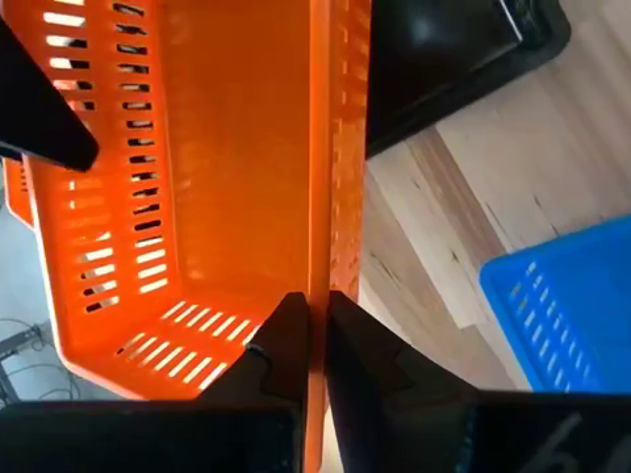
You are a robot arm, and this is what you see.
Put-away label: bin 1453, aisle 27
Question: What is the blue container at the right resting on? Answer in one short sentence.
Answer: The blue container is on a wooden surface.

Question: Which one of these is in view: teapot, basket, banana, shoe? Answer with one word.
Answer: Basket

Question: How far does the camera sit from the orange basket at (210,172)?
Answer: 17.4 centimeters

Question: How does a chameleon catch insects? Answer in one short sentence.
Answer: A chameleon shoots out its long, sticky tongue to catch insects.

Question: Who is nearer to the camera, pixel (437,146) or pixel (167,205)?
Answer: pixel (167,205)

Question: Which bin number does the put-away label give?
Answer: Bin 1453

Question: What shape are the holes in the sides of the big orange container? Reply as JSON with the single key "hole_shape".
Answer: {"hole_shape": "long narrow slots"}

